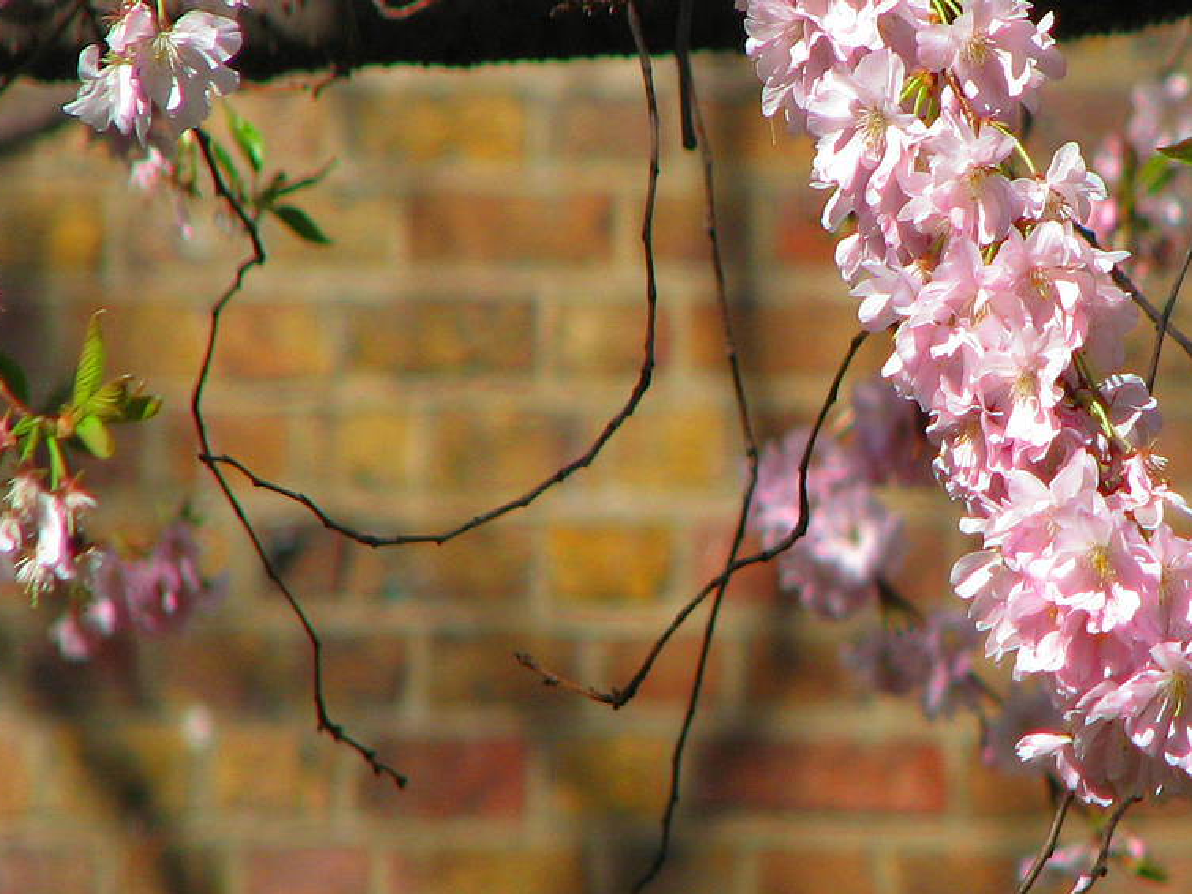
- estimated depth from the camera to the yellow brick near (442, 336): 81.6 in
